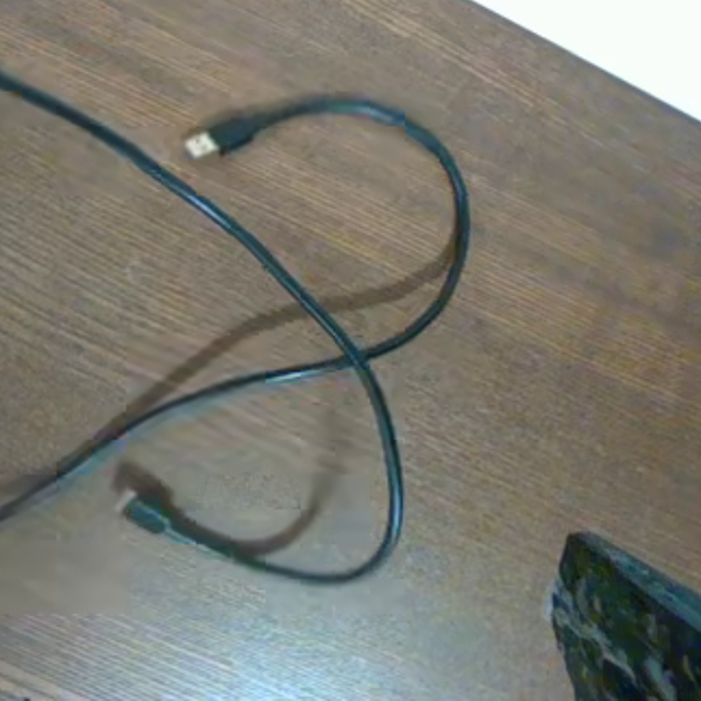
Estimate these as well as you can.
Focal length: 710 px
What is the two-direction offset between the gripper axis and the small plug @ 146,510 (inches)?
left by 2.1 inches, down by 6.0 inches

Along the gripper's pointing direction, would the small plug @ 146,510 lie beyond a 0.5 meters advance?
no

